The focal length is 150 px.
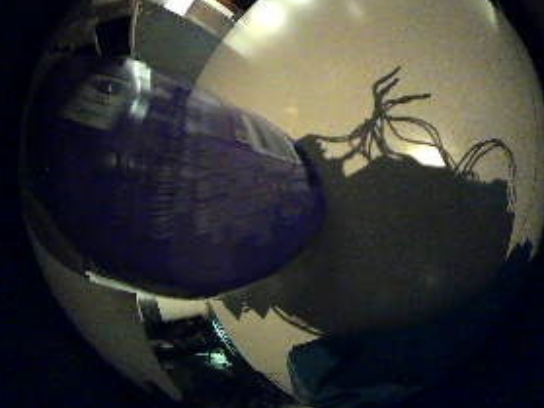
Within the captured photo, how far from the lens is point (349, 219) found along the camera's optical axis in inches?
3.24

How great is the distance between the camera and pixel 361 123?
0.072m

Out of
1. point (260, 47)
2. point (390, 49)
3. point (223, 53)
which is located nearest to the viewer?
point (390, 49)

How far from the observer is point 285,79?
0.372ft

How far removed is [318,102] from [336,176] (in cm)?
6.2

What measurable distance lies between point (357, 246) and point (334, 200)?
3.2 centimetres

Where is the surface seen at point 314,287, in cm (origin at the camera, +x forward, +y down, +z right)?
(10.0, 6.2, 2.9)

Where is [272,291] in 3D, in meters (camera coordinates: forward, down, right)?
(0.127, 0.080, -0.001)

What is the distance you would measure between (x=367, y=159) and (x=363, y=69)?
0.072m

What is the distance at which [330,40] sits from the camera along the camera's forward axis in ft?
0.243

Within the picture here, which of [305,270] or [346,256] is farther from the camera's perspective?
[305,270]

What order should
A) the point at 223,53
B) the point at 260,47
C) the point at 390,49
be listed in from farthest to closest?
the point at 223,53 → the point at 260,47 → the point at 390,49

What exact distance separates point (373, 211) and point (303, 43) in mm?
185

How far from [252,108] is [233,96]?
7.4 centimetres

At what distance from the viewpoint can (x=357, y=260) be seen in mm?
79

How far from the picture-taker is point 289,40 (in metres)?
0.108

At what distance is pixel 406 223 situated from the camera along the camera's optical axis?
2.38 inches

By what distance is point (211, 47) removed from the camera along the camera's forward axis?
2.723ft

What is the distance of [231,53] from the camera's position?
0.744ft

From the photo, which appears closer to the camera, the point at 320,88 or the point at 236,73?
the point at 320,88

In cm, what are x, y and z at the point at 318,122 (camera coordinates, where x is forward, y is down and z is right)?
(9.3, -6.0, 3.5)

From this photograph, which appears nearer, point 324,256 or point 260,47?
point 324,256
